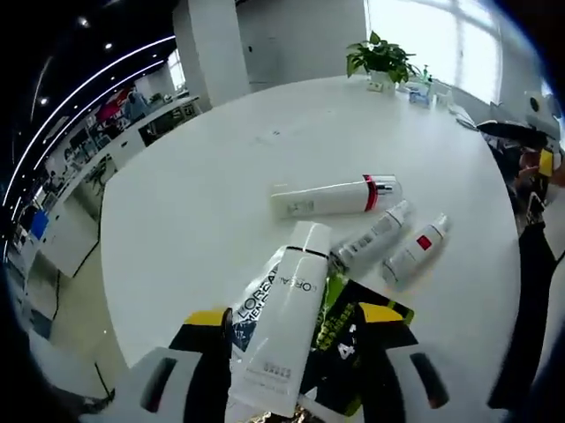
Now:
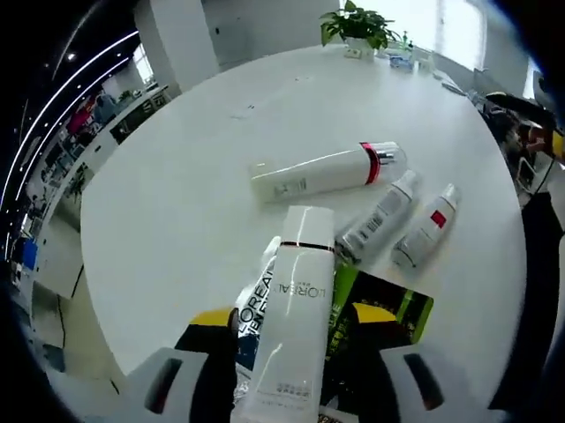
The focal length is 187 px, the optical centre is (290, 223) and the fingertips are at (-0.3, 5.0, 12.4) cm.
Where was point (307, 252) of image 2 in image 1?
[308, 256]
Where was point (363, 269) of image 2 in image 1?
[353, 278]
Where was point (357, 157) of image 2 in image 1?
[358, 187]
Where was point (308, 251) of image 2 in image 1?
[309, 256]
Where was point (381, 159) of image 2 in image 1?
[379, 190]
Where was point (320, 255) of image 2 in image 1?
[318, 260]
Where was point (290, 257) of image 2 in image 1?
[295, 259]
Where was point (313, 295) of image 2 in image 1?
[307, 289]
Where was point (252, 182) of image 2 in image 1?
[271, 199]
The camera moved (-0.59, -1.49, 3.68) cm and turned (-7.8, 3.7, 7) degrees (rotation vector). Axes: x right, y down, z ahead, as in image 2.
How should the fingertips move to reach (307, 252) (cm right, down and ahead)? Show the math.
Match in image 1: (308, 256)
Lens distortion: small
Corrected for the turn = (308, 256) rotated by (7.8, -3.7, -7) degrees = (298, 229)
Shift in y = 229 - 252 = -23 px
Pixels from centre = 229 - 223 = 6 px
Depth = (focal length · move down - pixels from centre · move ahead) / shift = (187 · (-1.49) - 6 · 3.68) / (-23) = (-278.63 - 22.08) / (-23) = -300.71 / (-23) = 13.1 cm
Right of the camera = (x - centre x) · depth / focal length = (307 - 290) · 13.1 / 187 = 1.2 cm
Down from the camera = (y - centre y) · depth / focal length = (252 - 223) · 13.1 / 187 = 2.0 cm
From the fingertips = (right, down, depth) - fingertips = (1.2, 2.0, 13.1) - (-0.3, 5.0, 12.4) = (1.5, -3.0, 0.7) cm
Between the fingers? no
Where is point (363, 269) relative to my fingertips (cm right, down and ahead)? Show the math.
Match in image 1: (353, 278)
Lens distortion: small
Corrected for the turn = (353, 278) rotated by (7.8, -3.7, -7) degrees = (343, 244)
Shift in y = 244 - 269 = -25 px
Pixels from centre = 244 - 223 = 21 px
Depth = (focal length · move down - pixels from centre · move ahead) / shift = (187 · (-1.49) - 21 · 3.68) / (-25) = (-278.63 - 77.28) / (-25) = -355.91 / (-25) = 14.2 cm
Right of the camera ≈ 5.9 cm
Down from the camera ≈ 3.8 cm
From the fingertips = (right, down, depth) - fingertips = (5.9, 3.8, 14.2) - (-0.3, 5.0, 12.4) = (6.2, -1.2, 1.8) cm
Between the fingers? no
